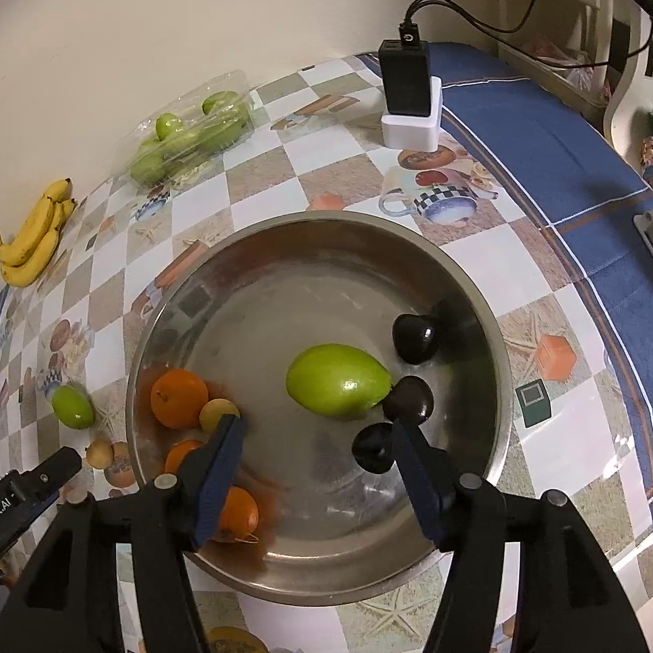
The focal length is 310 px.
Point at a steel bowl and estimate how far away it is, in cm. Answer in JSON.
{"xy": [479, 316], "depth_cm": 14.3}
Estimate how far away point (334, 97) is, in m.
0.288
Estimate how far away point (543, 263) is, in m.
0.169
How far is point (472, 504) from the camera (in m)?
0.062
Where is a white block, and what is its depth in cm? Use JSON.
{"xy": [410, 133], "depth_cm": 21.5}
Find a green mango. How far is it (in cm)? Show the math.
Position in the image: (338, 381)
Edges: (285, 375), (391, 386)
Size in the image = sqrt((391 - 285)^2 + (386 - 375)^2) = 107 px
Actual size: about 5.6 cm
Distance = focal length * actual size / size in the image = 310 * 5.6 / 107 = 16.2 cm
